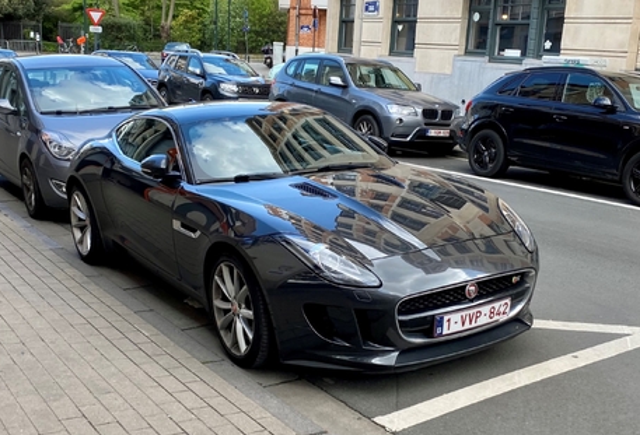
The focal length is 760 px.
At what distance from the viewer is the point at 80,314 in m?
5.37

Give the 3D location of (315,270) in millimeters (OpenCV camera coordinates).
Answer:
(-22, 277, 3983)

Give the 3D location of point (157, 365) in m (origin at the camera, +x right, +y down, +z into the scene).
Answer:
(-0.96, 0.87, 4.50)

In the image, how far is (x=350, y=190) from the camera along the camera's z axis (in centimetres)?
484

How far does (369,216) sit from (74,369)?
6.24 feet

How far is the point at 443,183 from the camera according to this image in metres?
5.30

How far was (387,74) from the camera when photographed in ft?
49.8

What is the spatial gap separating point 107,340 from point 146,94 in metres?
5.18

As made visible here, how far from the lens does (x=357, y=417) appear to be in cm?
397

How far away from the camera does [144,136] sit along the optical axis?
5.94 meters

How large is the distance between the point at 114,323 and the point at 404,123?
921 centimetres

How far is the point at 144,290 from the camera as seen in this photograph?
6.07m

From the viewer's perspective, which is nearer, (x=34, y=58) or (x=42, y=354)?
(x=42, y=354)

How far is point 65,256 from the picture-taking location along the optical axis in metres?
6.93

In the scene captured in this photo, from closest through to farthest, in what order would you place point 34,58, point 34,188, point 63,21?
1. point 34,188
2. point 34,58
3. point 63,21

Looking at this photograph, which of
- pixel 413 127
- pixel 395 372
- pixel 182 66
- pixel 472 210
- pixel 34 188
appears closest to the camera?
pixel 395 372

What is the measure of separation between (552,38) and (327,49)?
9713 mm

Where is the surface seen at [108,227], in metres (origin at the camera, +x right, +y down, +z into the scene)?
(-1.73, 0.08, 6.24)

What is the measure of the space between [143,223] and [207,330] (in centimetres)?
98

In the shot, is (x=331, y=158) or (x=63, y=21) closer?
(x=331, y=158)

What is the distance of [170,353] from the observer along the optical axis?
472 cm

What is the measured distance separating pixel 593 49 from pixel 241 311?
52.3ft
